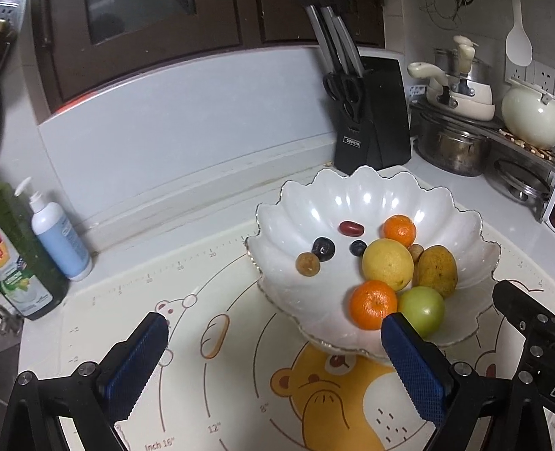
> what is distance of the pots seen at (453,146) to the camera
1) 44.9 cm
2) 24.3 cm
1)
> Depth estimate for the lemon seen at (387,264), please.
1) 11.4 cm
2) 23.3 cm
2)
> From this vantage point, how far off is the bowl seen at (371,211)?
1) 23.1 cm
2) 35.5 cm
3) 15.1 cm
2)
